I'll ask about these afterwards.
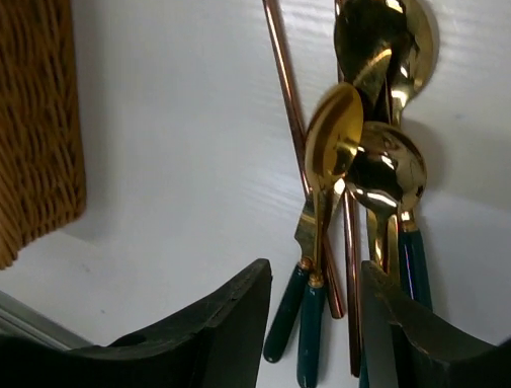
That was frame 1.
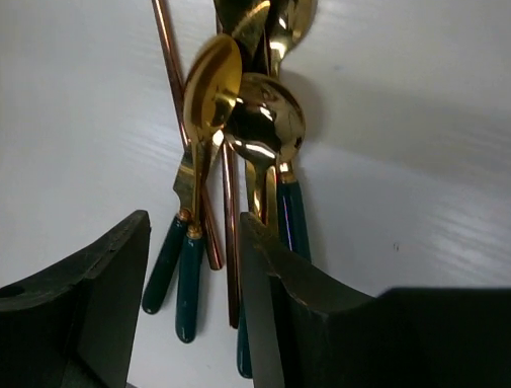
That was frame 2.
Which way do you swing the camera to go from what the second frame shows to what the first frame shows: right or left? Left
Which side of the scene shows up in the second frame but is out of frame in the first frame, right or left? Right
